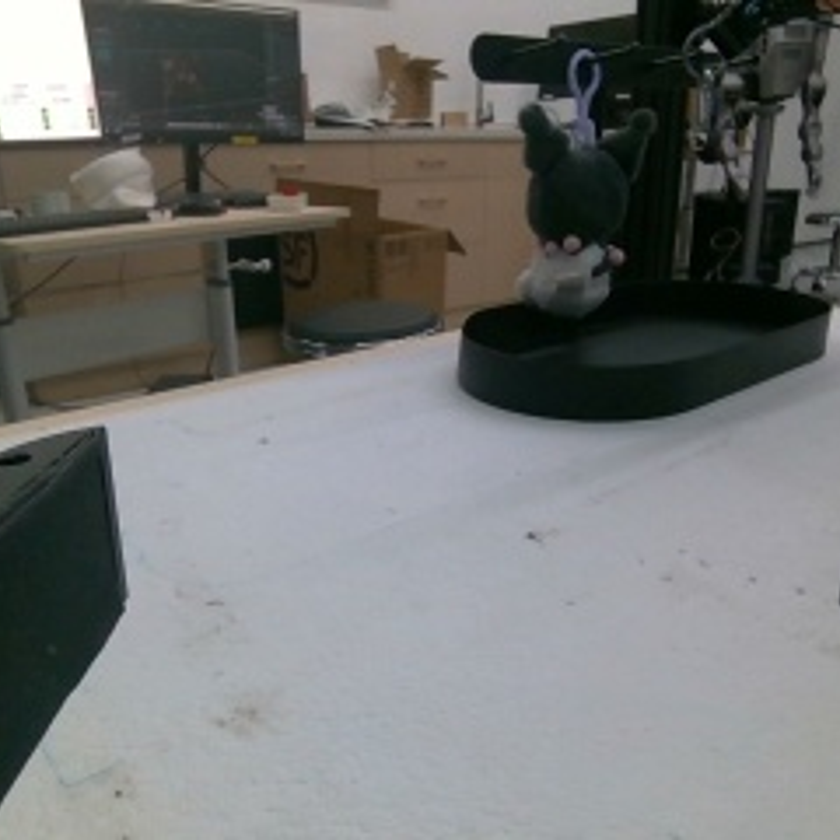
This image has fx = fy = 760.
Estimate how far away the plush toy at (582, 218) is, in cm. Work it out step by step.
Physical span ≈ 11.2 cm
Edge pixels: (579, 317), (585, 145)
Span in the image = √((585 − 579)² + (317 − 145)²) = 172 px
Depth = focal length × physical span ÷ span in the image = 760 × 11.2 ÷ 172 = 49.5 cm
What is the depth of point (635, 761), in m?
0.179
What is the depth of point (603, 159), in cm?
49.0
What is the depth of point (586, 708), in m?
0.196
